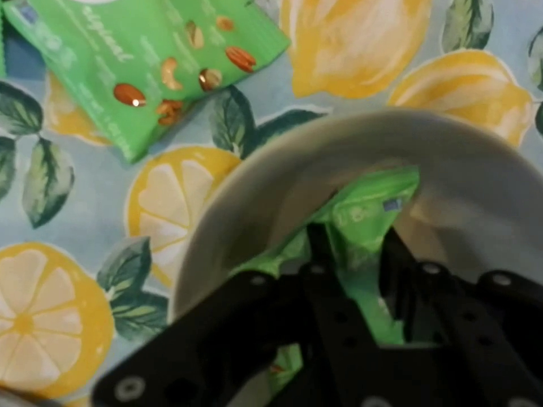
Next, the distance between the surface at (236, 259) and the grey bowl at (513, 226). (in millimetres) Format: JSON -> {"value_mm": 108}
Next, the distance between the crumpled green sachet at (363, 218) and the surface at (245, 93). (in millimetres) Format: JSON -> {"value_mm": 86}
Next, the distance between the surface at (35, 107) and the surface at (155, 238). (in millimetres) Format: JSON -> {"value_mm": 83}
